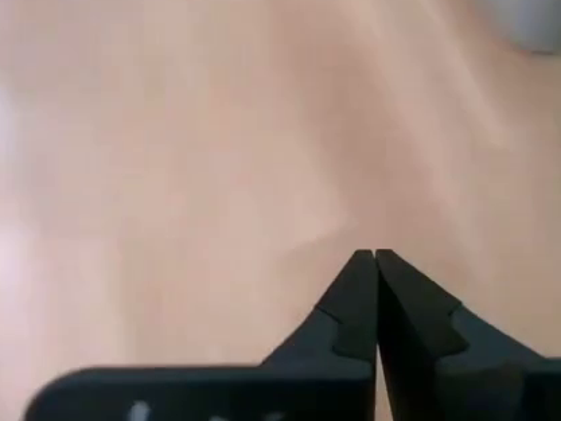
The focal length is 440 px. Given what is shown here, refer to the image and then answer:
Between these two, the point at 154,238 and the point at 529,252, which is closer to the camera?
the point at 529,252

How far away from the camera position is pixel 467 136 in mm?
196

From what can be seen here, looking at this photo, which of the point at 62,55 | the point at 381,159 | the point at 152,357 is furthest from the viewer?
the point at 62,55

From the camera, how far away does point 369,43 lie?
221 millimetres

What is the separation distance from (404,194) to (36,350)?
21.7 centimetres

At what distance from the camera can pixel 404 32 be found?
215 millimetres

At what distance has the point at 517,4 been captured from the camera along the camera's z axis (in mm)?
187

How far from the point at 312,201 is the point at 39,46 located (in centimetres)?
21.2

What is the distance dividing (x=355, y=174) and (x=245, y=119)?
69 mm

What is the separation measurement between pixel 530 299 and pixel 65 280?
0.242m

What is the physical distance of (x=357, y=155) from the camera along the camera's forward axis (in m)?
0.214

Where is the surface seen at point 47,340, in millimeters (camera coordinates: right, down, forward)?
(-126, 72, 258)

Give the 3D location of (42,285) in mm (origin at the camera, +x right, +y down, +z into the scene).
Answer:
(-133, 42, 265)

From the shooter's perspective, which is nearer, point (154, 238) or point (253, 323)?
point (253, 323)

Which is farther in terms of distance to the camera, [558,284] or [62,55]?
[62,55]

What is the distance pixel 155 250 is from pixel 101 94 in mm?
103

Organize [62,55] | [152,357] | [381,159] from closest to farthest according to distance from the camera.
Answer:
[381,159] < [152,357] < [62,55]

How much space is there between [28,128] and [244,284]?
174mm

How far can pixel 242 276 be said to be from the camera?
0.736 ft

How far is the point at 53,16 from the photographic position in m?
0.298

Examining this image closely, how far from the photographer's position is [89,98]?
27.6cm

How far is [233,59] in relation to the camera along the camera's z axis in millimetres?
247

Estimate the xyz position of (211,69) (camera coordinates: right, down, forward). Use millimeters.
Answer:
(-38, -79, 250)
